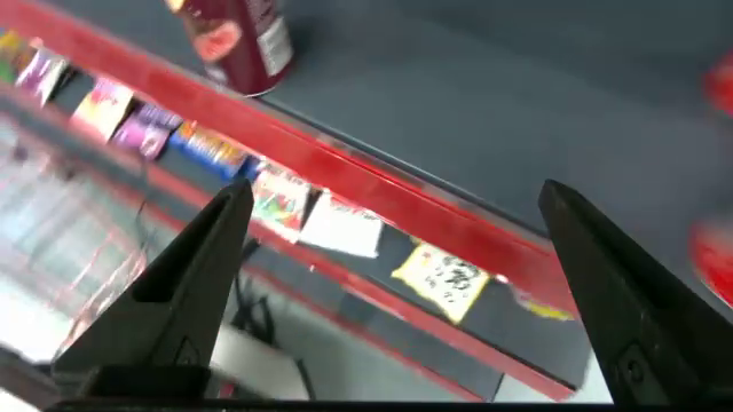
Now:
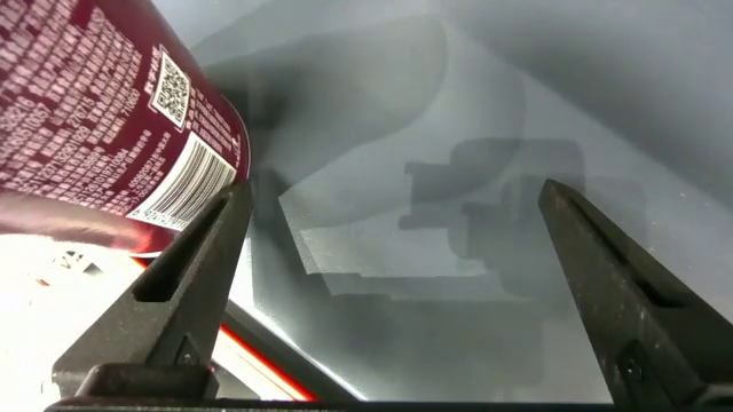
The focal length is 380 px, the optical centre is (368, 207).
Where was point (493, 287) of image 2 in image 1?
[374, 79]
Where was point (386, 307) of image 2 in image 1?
[327, 90]
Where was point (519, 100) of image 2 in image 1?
[378, 18]
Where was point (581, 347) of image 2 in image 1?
[417, 94]
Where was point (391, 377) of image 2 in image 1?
[332, 112]
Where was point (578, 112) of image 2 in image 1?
[405, 19]
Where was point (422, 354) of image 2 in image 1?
[345, 103]
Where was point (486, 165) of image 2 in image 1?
[366, 41]
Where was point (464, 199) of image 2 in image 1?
[357, 53]
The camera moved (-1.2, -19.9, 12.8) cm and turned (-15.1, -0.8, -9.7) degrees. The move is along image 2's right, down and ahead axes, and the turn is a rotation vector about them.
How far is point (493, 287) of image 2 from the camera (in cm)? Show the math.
In image 1: (374, 79)
Lens distortion: small
Without the rotation = (374, 79) rotated by (15.1, 0.8, 9.7) degrees = (414, -42)
Disparity in y = -42 - 287 = -329 px
Pixels from centre = -42 - 207 = -249 px
Depth = (focal length * move down - pixels from centre * move ahead) / disparity = (380 * (-19.9) - (-249) * 12.8) / (-329) = (-7562 - (-3187.2)) / (-329) = -4374.8 / (-329) = 13.3 cm
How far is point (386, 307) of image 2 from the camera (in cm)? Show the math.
In image 1: (327, 90)
Lens distortion: small
Without the rotation = (327, 90) rotated by (15.1, 0.8, 9.7) degrees = (360, -38)
Disparity in y = -38 - 307 = -345 px
Pixels from centre = -38 - 207 = -245 px
Depth = (focal length * move down - pixels from centre * move ahead) / disparity = (380 * (-19.9) - (-245) * 12.8) / (-345) = (-7562 - (-3136)) / (-345) = -4426 / (-345) = 12.8 cm
